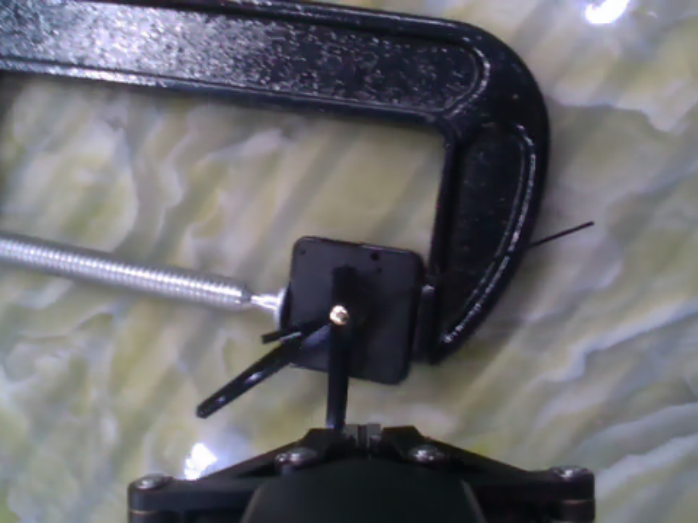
What is the distance between the camera and the clamp at pixel column 269, row 66, in mm? Number only.
Answer: 269
What distance separates the spot at column 499, row 47 from the camera, in mm? Number only.
Answer: 251
Can you tell how far the spot at column 202, row 331 is from the camera, in mm? Number only.
Answer: 300
In this picture, how far from the camera is the spot at column 404, row 175, in mm? Number only.
Answer: 276
Tell me the distance from the viewpoint to the spot at column 589, row 432. [mm] Number only.
Answer: 269
Give me the range from the camera to the spot at column 438, row 297. [mm] Number only.
Answer: 258
